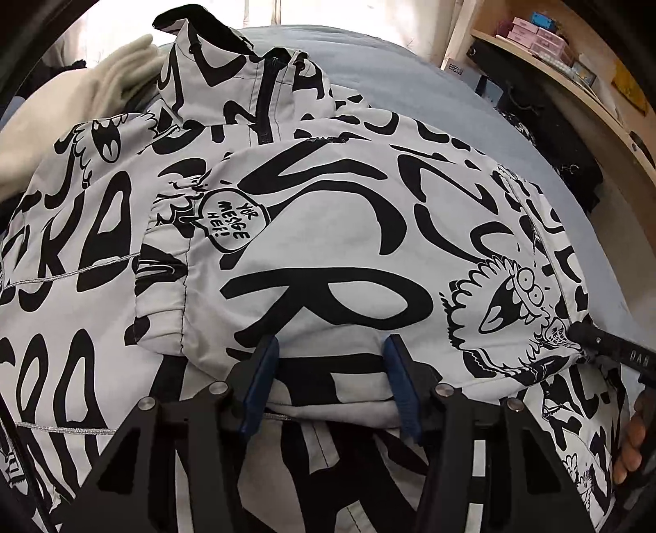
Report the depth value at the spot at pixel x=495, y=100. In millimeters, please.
roughly 674 millimeters

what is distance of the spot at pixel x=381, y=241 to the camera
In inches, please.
roughly 5.2 inches

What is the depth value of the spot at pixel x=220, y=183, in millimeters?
roughly 149 millimeters

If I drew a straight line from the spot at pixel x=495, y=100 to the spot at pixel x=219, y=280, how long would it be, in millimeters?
roughly 1189 millimeters

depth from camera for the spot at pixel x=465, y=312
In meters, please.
roughly 0.125 meters

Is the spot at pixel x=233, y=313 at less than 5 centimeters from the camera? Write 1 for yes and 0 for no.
0

